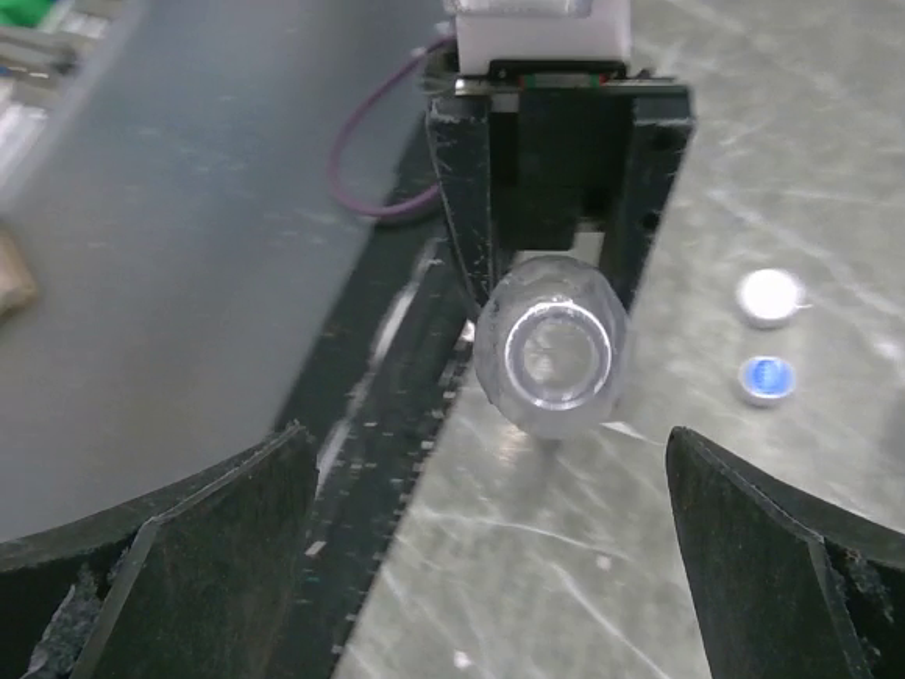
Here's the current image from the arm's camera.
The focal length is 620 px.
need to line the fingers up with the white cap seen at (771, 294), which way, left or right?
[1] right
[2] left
[1] right
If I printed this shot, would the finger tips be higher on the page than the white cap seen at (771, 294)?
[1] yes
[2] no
[2] no
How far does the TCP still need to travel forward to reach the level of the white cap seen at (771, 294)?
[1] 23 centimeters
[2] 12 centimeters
[1] 23 centimeters
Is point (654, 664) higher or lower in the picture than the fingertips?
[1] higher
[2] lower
[2] lower
